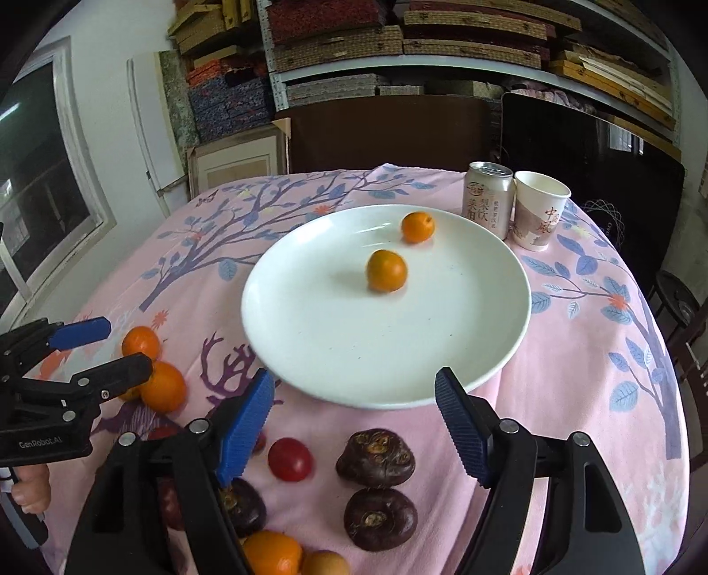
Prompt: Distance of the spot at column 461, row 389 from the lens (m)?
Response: 0.091 meters

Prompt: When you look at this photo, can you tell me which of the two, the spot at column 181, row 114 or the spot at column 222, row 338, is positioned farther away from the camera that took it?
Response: the spot at column 181, row 114

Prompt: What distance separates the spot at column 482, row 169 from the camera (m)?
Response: 0.260 meters

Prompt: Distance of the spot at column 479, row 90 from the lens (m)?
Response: 0.730 meters

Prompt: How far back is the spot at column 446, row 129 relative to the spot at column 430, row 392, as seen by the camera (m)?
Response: 0.665 meters

